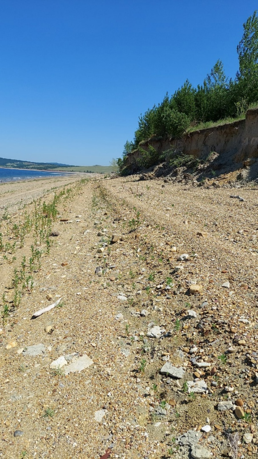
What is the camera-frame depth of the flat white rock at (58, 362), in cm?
379.3
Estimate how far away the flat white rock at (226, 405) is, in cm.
276.6
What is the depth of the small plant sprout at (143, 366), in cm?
352.0
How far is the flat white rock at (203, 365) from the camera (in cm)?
332.0
